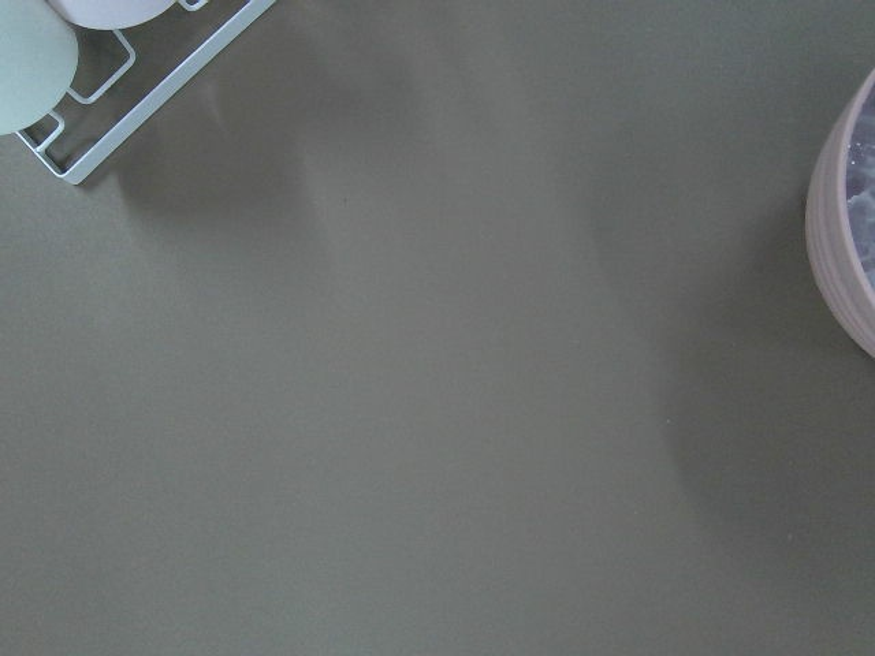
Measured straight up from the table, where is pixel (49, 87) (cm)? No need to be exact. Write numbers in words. nine centimetres
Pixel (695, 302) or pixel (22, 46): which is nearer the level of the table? pixel (695, 302)
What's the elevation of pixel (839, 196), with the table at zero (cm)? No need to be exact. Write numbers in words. ten centimetres
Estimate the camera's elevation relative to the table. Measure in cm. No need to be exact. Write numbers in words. thirty-eight centimetres
